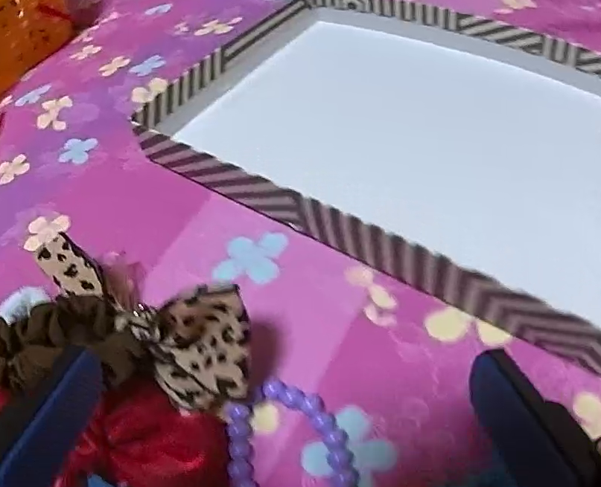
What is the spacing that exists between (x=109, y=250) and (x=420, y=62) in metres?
0.27

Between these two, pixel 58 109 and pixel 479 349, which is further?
pixel 58 109

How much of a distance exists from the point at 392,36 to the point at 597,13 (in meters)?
0.21

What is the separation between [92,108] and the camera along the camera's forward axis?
377 mm

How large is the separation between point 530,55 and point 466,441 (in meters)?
0.28

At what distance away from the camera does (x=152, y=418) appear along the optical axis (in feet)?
0.58

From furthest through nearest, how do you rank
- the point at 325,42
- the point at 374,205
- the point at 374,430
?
the point at 325,42, the point at 374,205, the point at 374,430

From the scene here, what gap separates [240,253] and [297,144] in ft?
0.30

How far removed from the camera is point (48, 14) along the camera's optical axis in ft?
1.55

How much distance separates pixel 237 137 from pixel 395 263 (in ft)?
0.52

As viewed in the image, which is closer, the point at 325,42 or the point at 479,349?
the point at 479,349

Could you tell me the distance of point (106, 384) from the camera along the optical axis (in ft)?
0.57

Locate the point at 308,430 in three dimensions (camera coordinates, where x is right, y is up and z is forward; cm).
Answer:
(0.4, -8.0, 18.5)

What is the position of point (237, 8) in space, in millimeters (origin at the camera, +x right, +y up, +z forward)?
(-72, 272, 475)

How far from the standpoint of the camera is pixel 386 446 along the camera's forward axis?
175 millimetres

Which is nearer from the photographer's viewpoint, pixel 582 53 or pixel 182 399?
pixel 182 399

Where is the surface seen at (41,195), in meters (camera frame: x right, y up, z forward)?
(-0.205, 0.037, 0.318)

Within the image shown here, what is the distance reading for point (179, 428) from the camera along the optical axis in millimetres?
177

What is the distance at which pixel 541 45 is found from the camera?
11.37 inches

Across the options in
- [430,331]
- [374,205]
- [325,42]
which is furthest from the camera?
[325,42]

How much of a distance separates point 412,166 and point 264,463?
187 mm

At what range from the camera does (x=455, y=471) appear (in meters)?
0.16

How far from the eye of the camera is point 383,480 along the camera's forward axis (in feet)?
0.54
